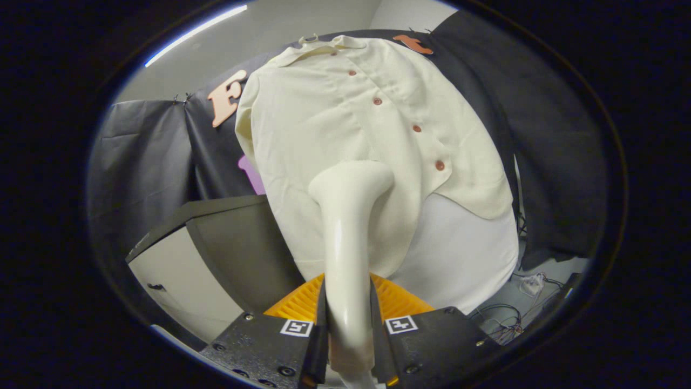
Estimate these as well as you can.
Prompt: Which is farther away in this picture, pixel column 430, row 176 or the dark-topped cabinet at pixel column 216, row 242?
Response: That would be pixel column 430, row 176.

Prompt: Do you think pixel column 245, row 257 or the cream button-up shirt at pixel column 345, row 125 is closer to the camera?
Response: Pixel column 245, row 257 is nearer the lens.

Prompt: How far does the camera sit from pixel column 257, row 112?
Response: About 25.1cm from the camera.

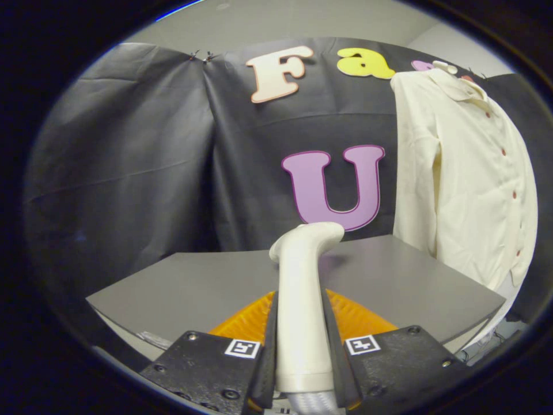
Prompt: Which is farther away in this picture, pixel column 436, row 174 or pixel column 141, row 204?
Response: That would be pixel column 141, row 204.

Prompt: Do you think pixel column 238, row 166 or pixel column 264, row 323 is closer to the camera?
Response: Pixel column 264, row 323 is nearer the lens.

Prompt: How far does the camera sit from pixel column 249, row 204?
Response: About 59.6cm from the camera.

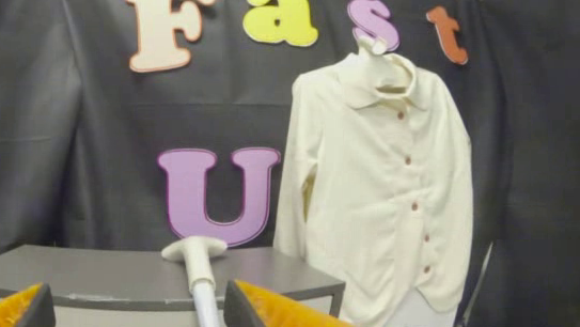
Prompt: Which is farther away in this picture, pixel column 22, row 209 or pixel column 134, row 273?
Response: That would be pixel column 22, row 209.

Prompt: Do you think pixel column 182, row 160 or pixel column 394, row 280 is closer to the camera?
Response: Pixel column 394, row 280 is nearer the lens.

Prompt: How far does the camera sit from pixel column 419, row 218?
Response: About 65.4cm from the camera.

